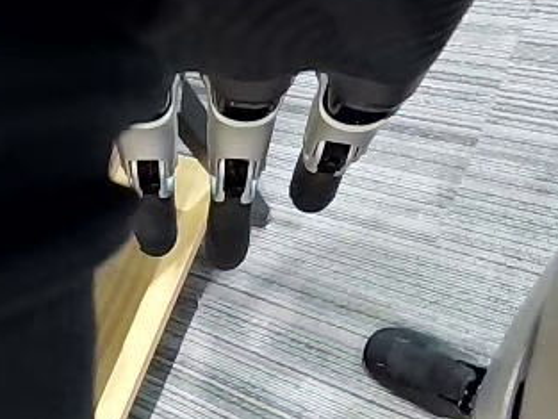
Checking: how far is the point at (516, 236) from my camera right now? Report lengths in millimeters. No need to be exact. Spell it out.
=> five hundred sixty-seven millimetres
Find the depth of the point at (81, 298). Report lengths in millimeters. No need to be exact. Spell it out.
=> fifty-eight millimetres
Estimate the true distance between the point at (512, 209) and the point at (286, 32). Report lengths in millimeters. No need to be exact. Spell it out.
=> five hundred forty-eight millimetres
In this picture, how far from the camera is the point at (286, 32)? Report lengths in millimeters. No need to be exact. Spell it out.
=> seventy-eight millimetres
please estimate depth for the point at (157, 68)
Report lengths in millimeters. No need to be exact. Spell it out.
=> sixty-six millimetres
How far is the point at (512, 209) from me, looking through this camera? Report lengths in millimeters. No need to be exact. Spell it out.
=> five hundred seventy-seven millimetres
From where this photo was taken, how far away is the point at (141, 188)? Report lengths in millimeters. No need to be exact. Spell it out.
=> one hundred thirty-six millimetres
